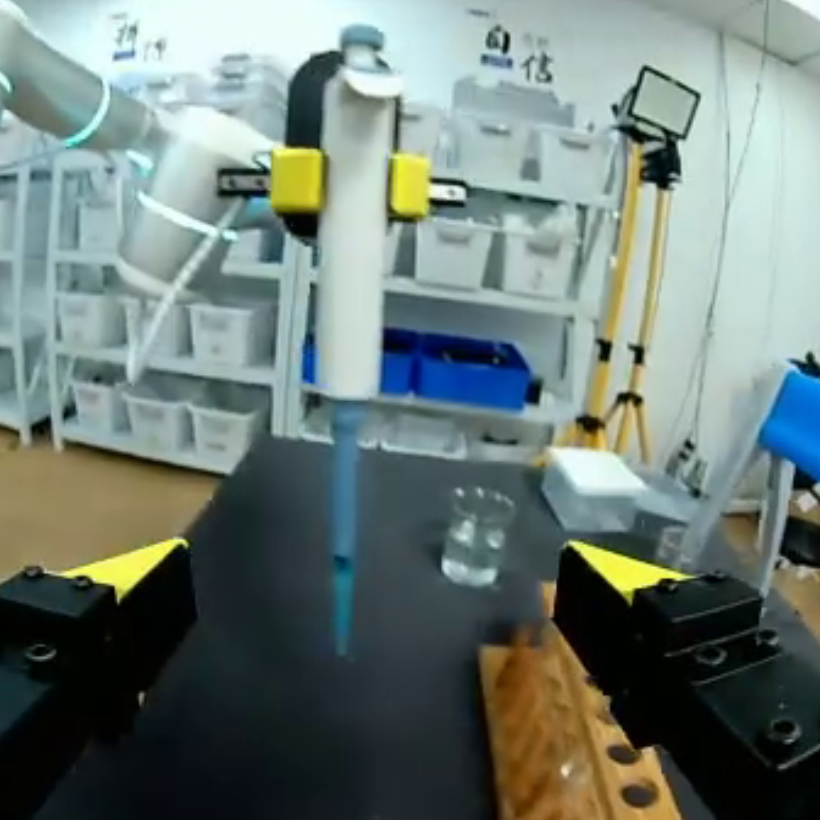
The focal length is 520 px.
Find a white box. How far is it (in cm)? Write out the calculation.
Position in the image: (452, 247)
Opposite edges: (415, 248), (487, 258)
Span in the image = sqrt((487 - 415)**2 + (258 - 248)**2) = 73 px
Physical span ~ 25.6 cm
Distance = focal length * physical span / span in the image = 520 * 25.6 / 73 = 182.4 cm
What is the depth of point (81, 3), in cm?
214.9
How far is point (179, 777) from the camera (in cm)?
22.8
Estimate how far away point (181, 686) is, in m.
0.308
